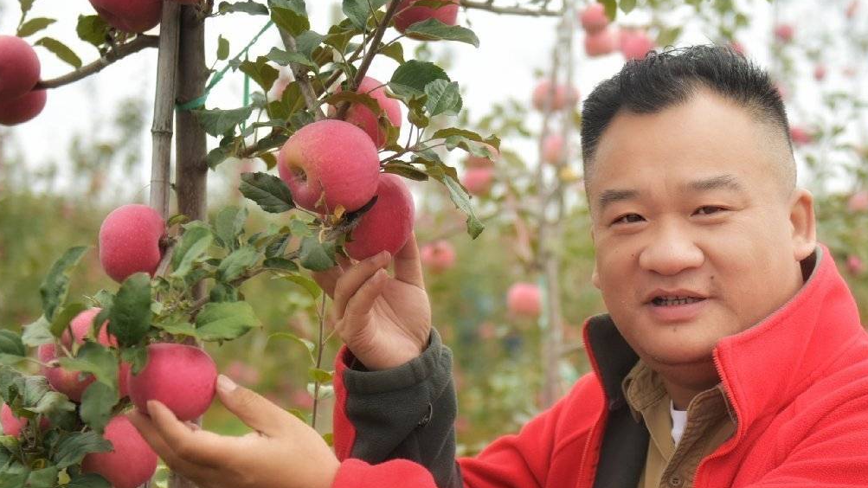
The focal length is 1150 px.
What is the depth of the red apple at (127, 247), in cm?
106.3
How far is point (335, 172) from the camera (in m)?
1.010
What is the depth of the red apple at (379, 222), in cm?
112.4
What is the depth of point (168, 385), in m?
0.932
